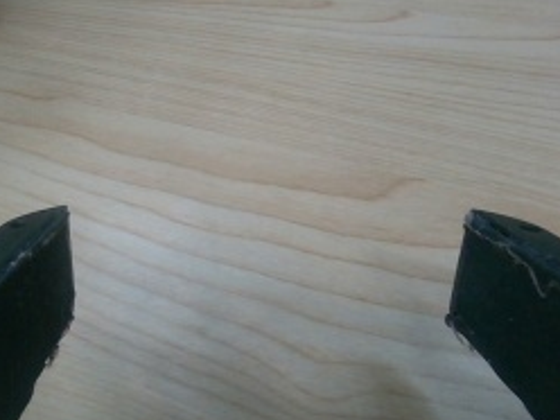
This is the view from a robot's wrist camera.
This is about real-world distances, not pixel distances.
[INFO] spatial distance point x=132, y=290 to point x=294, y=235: 49 millimetres
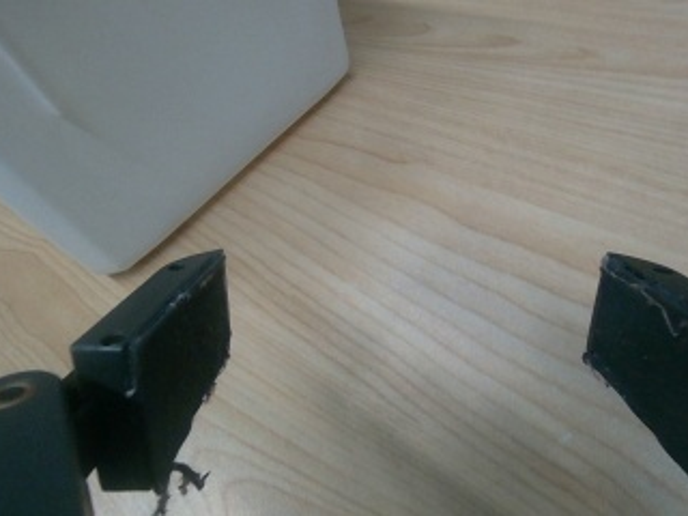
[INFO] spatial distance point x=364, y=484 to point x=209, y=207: 133 millimetres
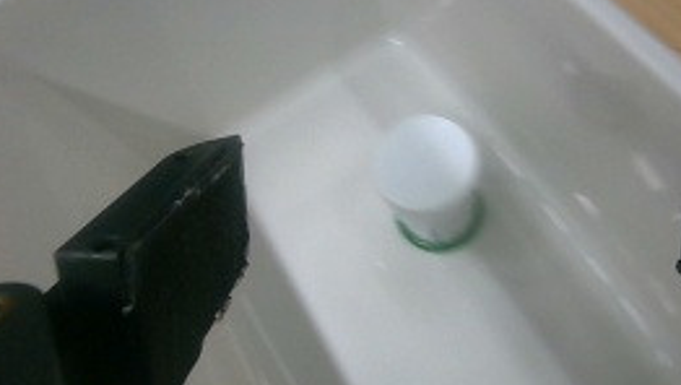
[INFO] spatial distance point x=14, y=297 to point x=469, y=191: 167 millimetres
